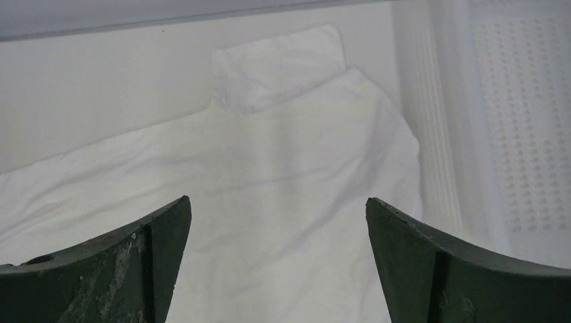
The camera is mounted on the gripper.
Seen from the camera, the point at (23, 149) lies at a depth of three hundred eighty-nine millimetres.
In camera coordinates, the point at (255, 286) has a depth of three hundred thirty-eight millimetres.
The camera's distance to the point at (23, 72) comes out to four hundred seven millimetres.
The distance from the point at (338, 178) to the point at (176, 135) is two hundred twelve millimetres.
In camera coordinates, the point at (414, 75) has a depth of three hundred sixty-five millimetres.
